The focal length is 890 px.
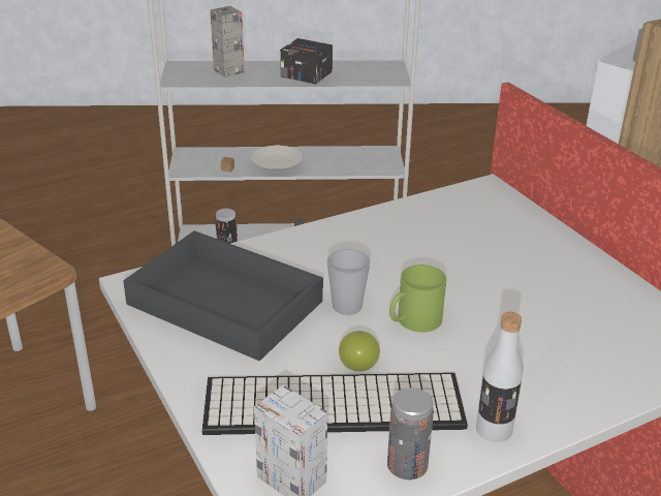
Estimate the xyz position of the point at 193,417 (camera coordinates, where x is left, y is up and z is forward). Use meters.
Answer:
(0.228, -0.283, 1.487)

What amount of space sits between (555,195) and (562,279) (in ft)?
0.876

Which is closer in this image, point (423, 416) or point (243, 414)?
point (423, 416)

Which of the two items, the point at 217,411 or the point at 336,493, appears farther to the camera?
the point at 217,411

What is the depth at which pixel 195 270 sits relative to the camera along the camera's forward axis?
6.052 feet

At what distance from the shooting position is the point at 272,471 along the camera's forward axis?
134.2 cm

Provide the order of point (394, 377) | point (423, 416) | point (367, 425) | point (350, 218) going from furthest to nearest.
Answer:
1. point (350, 218)
2. point (394, 377)
3. point (367, 425)
4. point (423, 416)

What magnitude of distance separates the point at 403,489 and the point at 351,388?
22.2cm

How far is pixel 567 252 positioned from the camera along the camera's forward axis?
6.319 ft

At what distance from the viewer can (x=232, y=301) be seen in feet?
5.763

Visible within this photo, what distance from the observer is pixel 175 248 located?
5.969 ft

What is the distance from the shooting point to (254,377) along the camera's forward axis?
5.092 ft

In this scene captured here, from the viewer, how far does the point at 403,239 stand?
196.2cm

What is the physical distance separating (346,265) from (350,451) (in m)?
0.428

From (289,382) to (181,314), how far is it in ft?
0.884

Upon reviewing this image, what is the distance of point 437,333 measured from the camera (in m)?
1.686

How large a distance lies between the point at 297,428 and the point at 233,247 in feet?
2.072

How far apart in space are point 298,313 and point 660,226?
0.736m

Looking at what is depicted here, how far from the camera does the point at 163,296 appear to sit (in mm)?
1676

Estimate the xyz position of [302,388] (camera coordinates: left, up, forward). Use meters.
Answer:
(0.049, -0.239, 1.527)

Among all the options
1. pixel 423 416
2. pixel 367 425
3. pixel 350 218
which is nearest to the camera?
pixel 423 416

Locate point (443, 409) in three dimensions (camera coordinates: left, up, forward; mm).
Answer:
(-188, -269, 1487)
